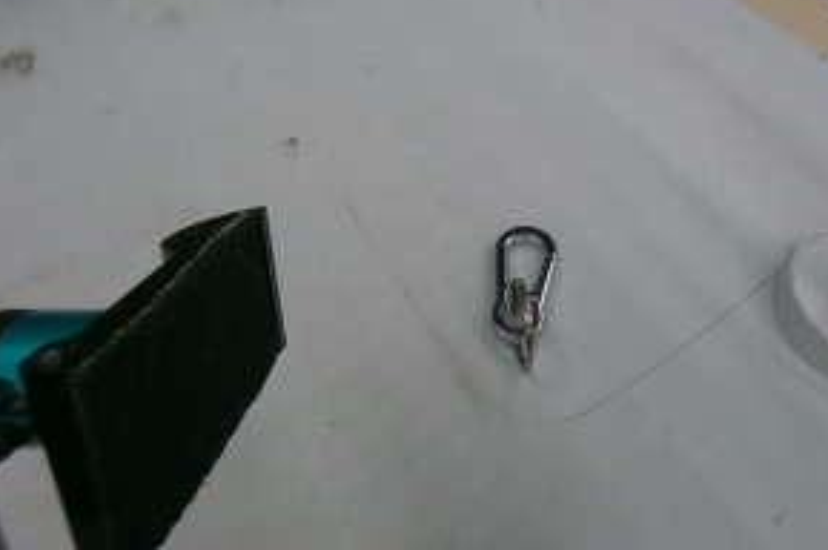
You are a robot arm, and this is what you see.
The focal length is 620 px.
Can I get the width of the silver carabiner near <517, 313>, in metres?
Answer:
0.017m
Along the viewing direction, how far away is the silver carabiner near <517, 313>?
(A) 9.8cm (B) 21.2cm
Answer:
(B)
